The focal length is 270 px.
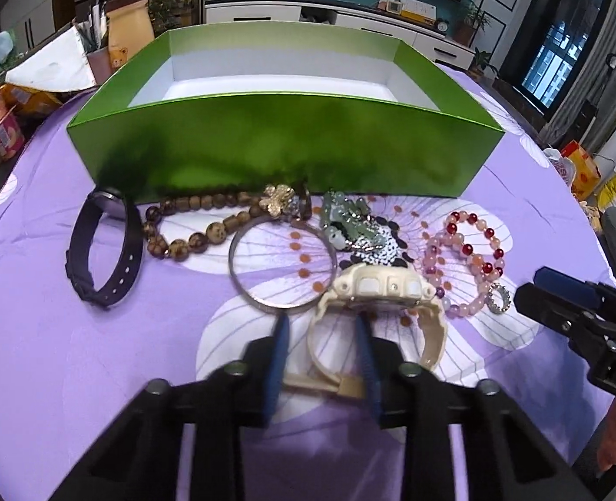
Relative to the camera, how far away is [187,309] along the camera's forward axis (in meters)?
0.127

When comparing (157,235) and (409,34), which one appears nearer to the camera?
(157,235)

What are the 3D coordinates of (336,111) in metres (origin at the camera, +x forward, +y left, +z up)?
(0.122, -0.014, 0.070)

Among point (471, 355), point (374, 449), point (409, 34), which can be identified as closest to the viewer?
point (374, 449)

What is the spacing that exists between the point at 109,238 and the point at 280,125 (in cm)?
13.0

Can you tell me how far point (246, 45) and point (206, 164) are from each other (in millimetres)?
202

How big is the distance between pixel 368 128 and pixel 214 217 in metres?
0.105

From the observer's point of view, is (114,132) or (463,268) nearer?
(114,132)

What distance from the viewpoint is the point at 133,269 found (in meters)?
0.122

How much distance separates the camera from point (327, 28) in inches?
8.75

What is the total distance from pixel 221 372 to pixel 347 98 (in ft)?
0.423

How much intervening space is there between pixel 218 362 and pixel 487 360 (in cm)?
15.6

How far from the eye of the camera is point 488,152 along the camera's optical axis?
150mm

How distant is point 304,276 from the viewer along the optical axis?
0.146 metres

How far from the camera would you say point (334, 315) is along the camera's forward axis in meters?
0.136

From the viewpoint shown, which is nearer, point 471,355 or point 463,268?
point 471,355

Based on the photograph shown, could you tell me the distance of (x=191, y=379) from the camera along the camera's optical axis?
110mm

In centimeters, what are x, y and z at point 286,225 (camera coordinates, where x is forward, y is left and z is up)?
(16.3, 1.3, 1.6)

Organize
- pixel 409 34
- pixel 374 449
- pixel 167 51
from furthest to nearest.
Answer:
1. pixel 409 34
2. pixel 167 51
3. pixel 374 449

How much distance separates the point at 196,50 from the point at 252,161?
21.6 cm

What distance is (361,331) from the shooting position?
0.111 m

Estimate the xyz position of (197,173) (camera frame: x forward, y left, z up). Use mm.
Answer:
(144, 66, 45)

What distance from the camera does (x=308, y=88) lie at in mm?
258
